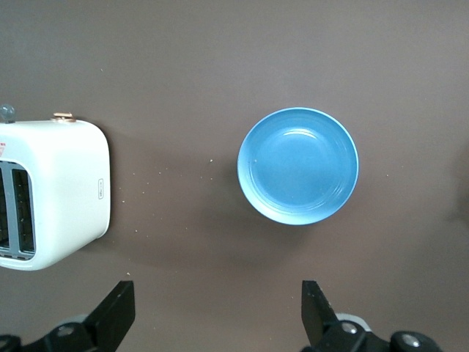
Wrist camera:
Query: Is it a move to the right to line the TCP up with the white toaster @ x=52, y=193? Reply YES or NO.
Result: NO
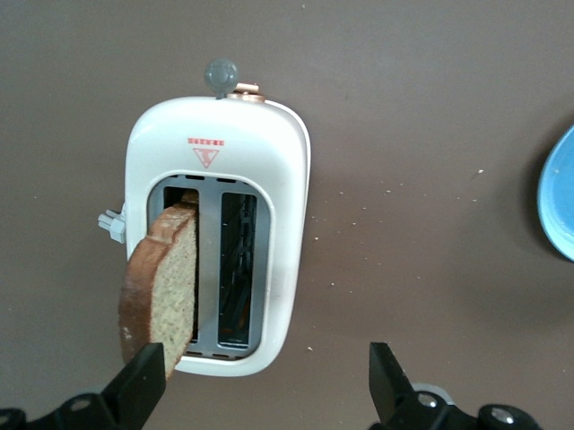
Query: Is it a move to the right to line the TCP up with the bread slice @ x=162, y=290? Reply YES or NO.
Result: NO
